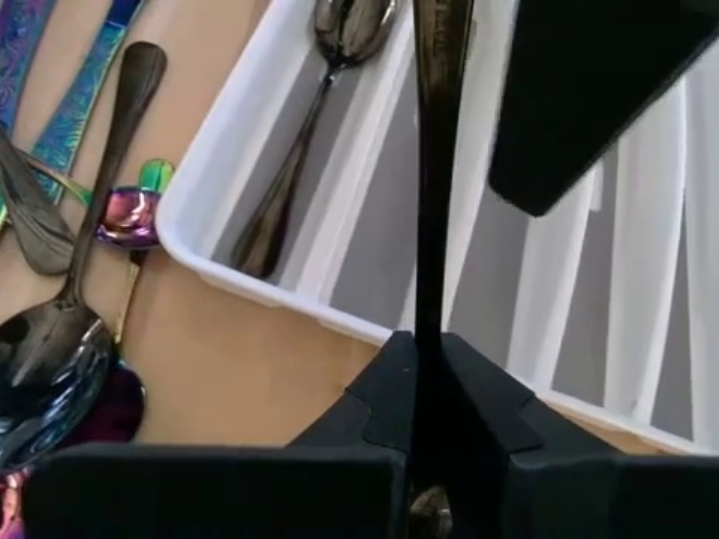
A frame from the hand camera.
> Camera-to-pixel [65, 90] range?
About 22.9 cm.
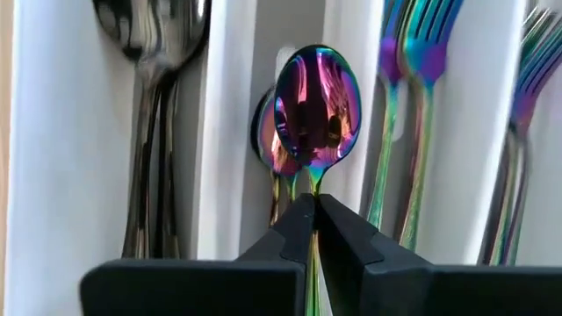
> Camera-to-pixel [111, 188] range?
About 12.5 cm.
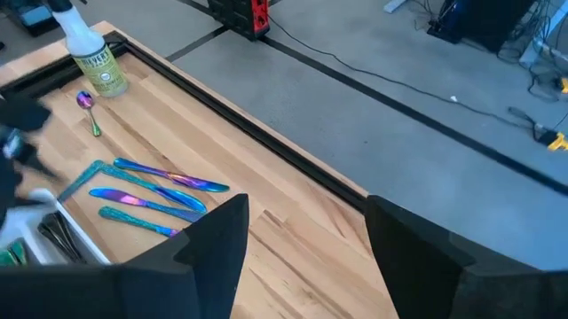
> Camera-to-small spoon at [86, 101] range?
About 63.7 cm.
